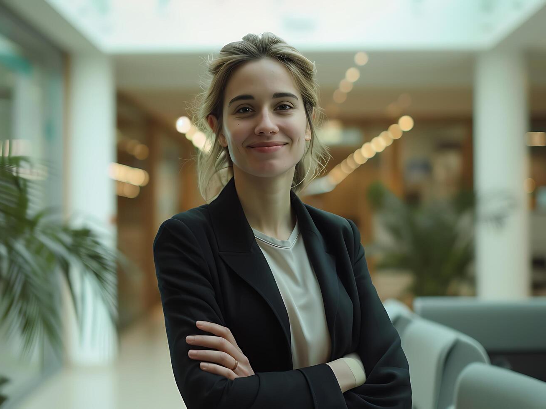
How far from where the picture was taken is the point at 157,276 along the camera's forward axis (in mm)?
1333

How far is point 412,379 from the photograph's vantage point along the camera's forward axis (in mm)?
2215

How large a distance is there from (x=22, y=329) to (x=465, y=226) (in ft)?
17.9

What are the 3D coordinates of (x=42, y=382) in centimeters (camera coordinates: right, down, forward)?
(-212, 164, 541)

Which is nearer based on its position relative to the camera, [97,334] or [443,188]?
[97,334]

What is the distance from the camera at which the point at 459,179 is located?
1006cm

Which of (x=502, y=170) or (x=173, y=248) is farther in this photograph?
(x=502, y=170)

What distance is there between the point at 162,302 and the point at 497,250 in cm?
550

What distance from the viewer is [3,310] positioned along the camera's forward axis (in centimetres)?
423

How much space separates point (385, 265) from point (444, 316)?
13.4ft

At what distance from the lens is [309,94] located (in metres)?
1.37

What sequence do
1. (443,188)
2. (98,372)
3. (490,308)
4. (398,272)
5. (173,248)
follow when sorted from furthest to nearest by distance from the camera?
(443,188), (398,272), (98,372), (490,308), (173,248)

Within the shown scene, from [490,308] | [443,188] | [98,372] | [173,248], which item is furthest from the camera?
[443,188]

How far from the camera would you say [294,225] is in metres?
1.44

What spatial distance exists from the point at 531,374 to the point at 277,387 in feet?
6.25

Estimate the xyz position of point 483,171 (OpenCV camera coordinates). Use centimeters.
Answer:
(223, -35, 622)

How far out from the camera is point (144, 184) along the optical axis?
9601 millimetres

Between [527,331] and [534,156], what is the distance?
889 centimetres

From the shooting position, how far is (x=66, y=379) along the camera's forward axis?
5624mm

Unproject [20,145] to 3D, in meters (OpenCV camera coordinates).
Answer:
(-2.21, -0.51, 5.16)

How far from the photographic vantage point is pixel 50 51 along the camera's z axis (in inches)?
230

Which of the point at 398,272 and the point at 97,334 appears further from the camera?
the point at 398,272

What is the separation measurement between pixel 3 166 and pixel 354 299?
1734mm
